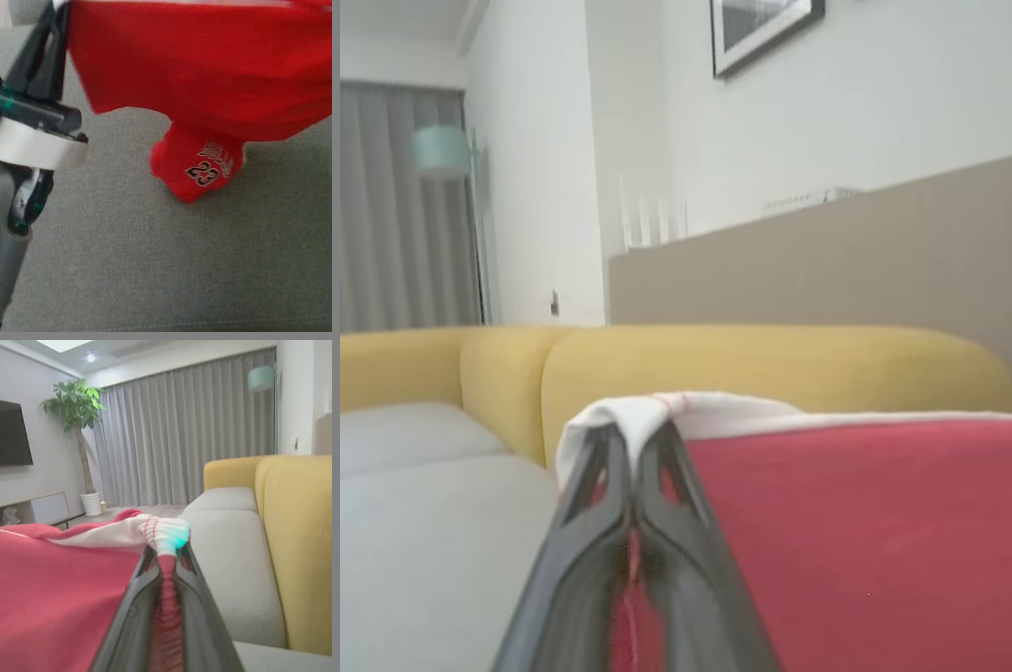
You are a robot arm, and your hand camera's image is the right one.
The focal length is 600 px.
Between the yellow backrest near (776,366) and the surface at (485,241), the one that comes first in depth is the yellow backrest near (776,366).
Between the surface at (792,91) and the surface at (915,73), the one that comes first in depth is the surface at (915,73).
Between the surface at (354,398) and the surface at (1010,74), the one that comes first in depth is the surface at (1010,74).
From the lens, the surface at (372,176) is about 3.40 m away.
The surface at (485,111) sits 3.21 m from the camera.
